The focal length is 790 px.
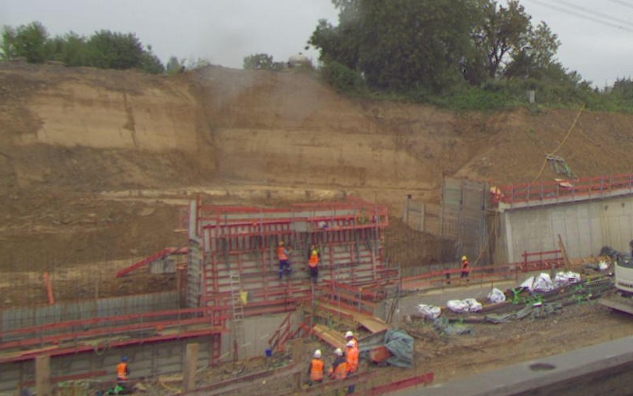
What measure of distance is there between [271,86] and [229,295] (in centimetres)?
3593

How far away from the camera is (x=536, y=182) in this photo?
162 feet

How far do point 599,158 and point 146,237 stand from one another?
35.1 meters

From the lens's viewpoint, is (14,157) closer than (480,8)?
Yes

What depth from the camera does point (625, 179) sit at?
54.5 meters

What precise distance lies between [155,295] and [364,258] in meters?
10.8

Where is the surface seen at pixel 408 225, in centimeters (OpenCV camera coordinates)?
(676, 191, 5682)

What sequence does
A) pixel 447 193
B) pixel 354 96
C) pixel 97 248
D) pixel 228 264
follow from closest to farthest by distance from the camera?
pixel 228 264 → pixel 97 248 → pixel 447 193 → pixel 354 96

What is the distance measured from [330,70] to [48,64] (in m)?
23.2

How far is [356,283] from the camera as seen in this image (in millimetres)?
38892

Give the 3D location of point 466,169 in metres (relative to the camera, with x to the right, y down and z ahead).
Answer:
(10.76, -1.95, 55.24)

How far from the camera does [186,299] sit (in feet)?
131

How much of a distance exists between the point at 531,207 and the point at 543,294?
1168cm

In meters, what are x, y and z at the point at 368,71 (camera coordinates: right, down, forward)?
(5.21, -11.93, 77.09)

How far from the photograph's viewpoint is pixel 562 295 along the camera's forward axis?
3902cm

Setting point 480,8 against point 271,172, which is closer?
point 271,172

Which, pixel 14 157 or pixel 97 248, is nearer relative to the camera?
pixel 97 248

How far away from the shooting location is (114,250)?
48489 mm

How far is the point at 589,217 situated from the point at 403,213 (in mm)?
14006

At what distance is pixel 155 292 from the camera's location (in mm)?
39186

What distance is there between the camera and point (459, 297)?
1749 inches

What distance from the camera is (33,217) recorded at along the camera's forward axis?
50.7m

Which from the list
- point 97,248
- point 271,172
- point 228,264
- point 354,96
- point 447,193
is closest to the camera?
point 228,264
